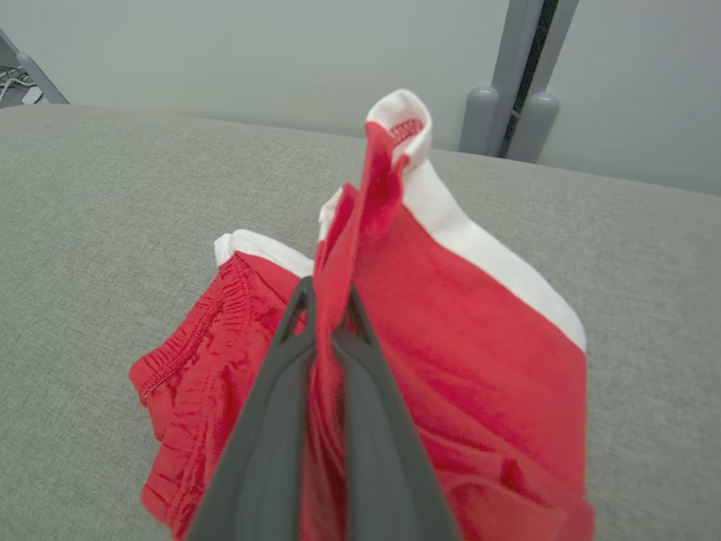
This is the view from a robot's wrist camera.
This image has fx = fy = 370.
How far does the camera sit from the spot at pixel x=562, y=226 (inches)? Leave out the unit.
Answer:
8.8
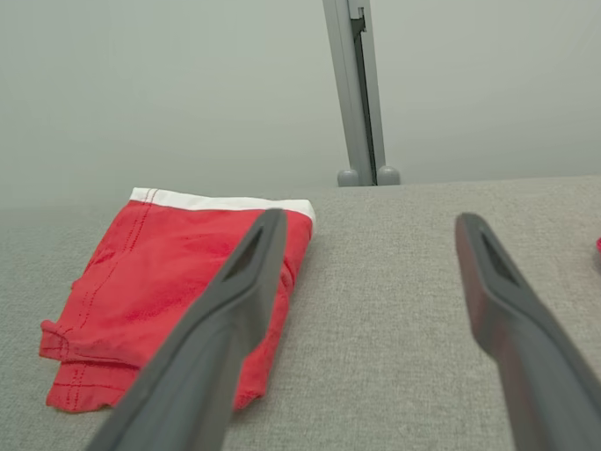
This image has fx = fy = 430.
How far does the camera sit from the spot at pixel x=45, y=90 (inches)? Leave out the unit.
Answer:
32.4
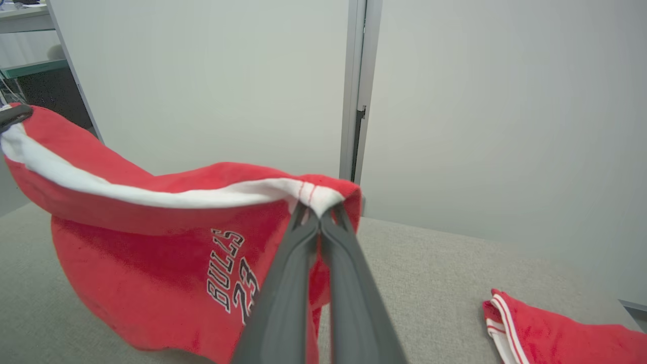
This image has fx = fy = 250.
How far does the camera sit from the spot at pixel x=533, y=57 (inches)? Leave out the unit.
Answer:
18.3
